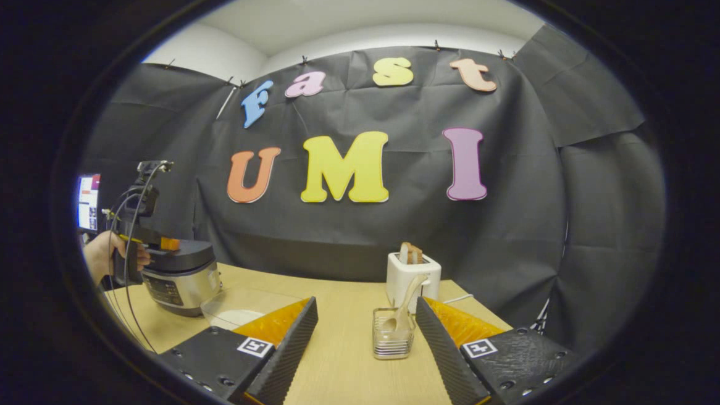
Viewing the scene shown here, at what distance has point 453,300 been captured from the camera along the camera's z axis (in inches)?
21.49

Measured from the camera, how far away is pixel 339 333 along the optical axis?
15.08 inches

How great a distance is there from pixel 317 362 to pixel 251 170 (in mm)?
945

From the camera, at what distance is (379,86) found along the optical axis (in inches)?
32.66

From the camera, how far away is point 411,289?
0.390 metres

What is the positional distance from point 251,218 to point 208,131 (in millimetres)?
811

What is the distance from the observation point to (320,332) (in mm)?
382

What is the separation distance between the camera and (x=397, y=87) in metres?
0.804

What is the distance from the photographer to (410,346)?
287 mm

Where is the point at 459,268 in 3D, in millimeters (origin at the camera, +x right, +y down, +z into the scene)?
(395, 284, 699)

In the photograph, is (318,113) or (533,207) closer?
(533,207)

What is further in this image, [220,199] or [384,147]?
[220,199]

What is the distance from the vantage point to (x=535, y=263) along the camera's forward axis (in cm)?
55.1

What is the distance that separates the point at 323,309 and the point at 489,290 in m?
0.638

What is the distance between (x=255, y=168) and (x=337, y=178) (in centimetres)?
44.5

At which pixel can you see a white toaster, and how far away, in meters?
[410, 272], 0.471 meters

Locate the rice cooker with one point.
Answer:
[180, 282]

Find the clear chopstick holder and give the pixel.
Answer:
(393, 341)

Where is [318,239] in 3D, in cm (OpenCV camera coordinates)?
(-16.2, 16.0, 78.0)

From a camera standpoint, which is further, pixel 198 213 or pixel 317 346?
pixel 198 213
